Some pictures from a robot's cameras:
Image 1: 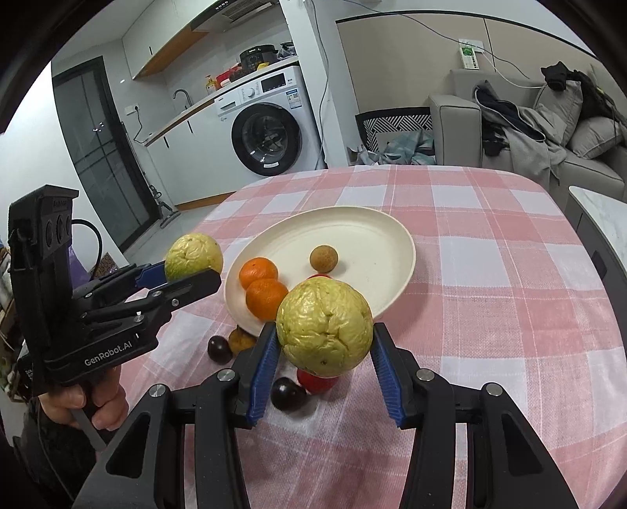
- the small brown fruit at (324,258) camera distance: 25 centimetres
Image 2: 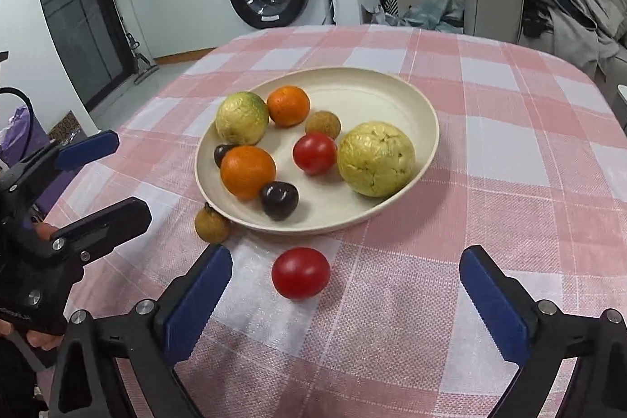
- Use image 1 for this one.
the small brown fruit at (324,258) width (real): 3 centimetres
